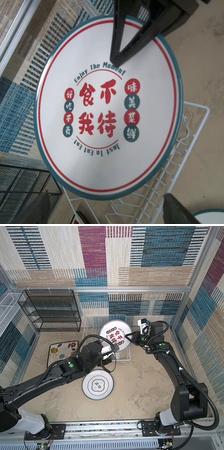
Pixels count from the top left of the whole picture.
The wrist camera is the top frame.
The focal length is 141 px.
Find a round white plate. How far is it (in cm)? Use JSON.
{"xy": [108, 109], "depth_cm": 17.3}
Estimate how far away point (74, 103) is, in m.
0.197
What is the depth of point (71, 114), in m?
0.199
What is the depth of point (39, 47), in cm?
45.0
